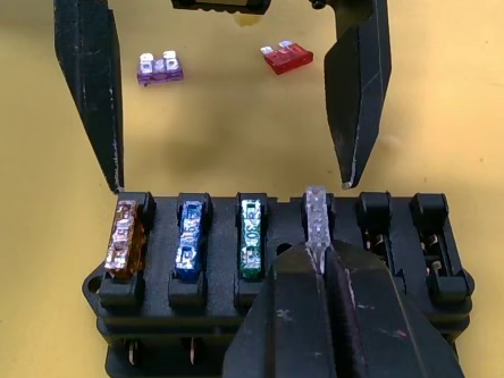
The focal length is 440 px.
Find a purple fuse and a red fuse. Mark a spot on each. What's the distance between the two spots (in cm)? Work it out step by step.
Purple fuse: pixel (157, 67), depth ≈ 17.8 cm
Red fuse: pixel (287, 57), depth ≈ 18.6 cm
Offset in the image plane ≈ 5.3 cm
Depth offset = 18.6 − 17.8 = 0.8 cm
Total distance = √(offset in the image plane² + depth offset²) = √(5.3² + 0.8²) = 5.4 cm
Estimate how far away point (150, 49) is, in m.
0.189
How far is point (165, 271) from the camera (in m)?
0.109
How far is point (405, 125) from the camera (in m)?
0.173
